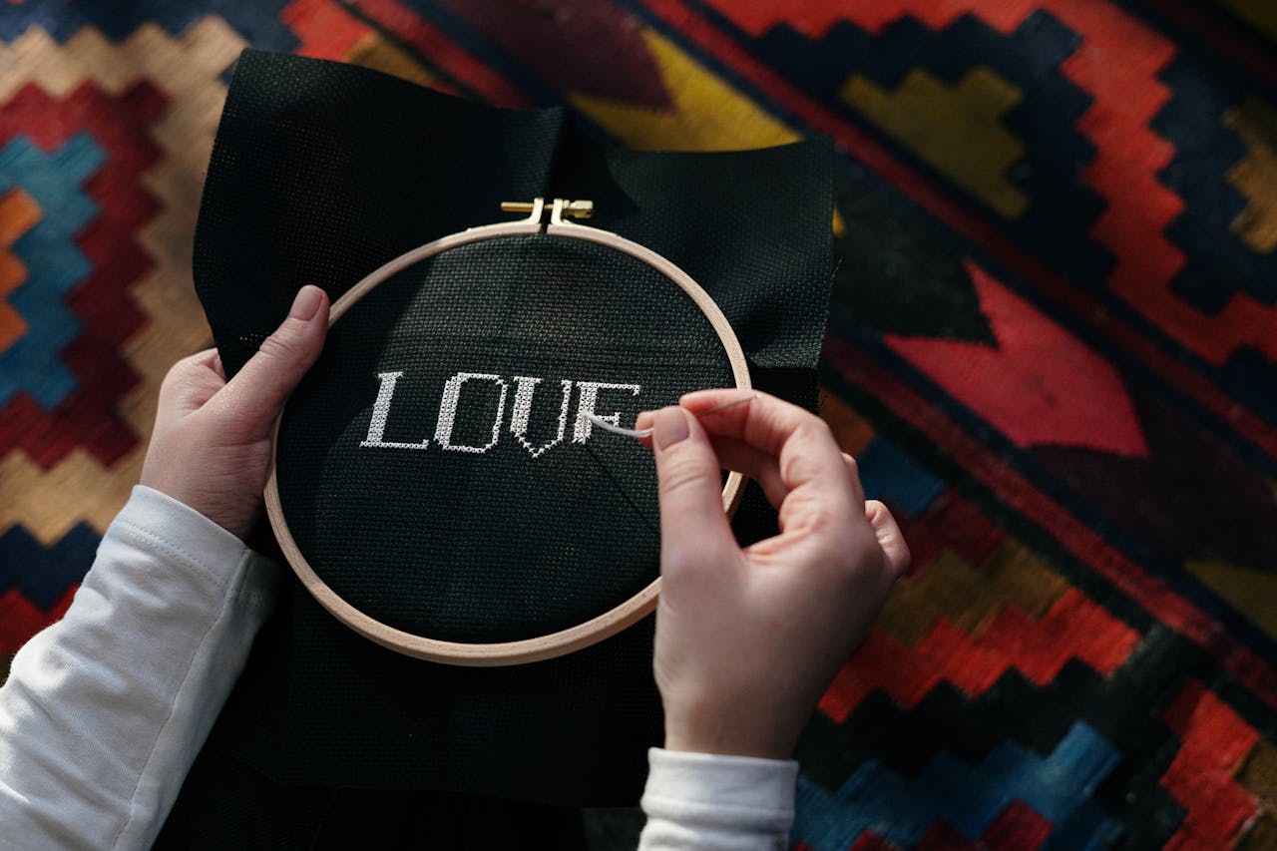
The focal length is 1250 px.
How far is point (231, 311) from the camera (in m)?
0.542
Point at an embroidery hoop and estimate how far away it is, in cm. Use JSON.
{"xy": [584, 628], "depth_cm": 47.7}
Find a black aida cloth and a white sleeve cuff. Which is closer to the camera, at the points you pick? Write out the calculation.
Black aida cloth: at (502, 501), depth: about 49.6 cm
White sleeve cuff: at (718, 801), depth: about 41.6 cm
Comparison: 41.6 < 49.6
Closer: white sleeve cuff
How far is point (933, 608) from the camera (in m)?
0.677
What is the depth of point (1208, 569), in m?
0.681
